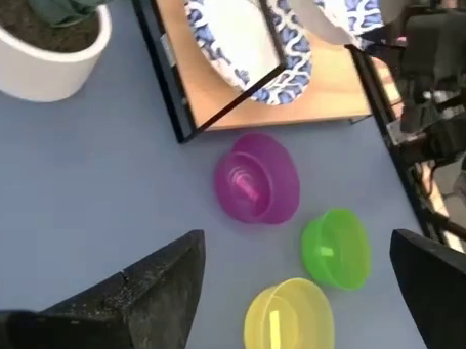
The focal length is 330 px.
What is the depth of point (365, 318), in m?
0.526
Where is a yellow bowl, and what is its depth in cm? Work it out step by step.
Location: (290, 322)
Edge pixels: (245, 323), (333, 323)
Apparent size = 333 - 245 = 88 px
Actual size: about 11.1 cm
Depth = focal length * actual size / apparent size = 330 * 11.1 / 88 = 41.6 cm
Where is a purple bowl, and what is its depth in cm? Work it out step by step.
Location: (258, 144)
Edge pixels: (253, 133), (288, 219)
Apparent size = sqrt((288 - 253)^2 + (219 - 133)^2) = 93 px
Actual size: about 11.9 cm
Depth = focal length * actual size / apparent size = 330 * 11.9 / 93 = 42.2 cm
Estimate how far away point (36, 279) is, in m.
0.266
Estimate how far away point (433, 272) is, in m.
0.084
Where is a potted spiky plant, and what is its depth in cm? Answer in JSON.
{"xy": [33, 41], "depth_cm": 24.8}
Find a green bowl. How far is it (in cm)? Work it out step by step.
Location: (335, 240)
Edge pixels: (336, 209), (336, 286)
Apparent size = 286 - 209 = 77 px
Actual size: about 11.1 cm
Depth = focal length * actual size / apparent size = 330 * 11.1 / 77 = 47.6 cm
